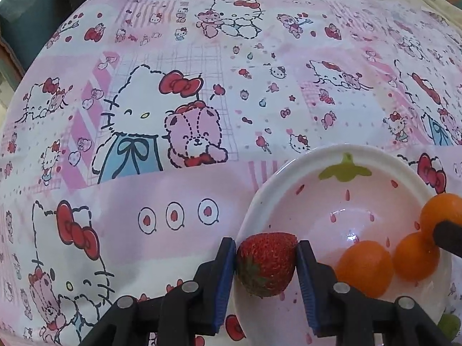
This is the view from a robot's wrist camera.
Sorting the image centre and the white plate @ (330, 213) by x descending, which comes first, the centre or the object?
the object
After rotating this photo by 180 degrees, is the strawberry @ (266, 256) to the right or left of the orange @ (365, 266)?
right
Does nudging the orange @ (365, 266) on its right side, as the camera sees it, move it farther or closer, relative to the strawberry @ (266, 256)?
closer
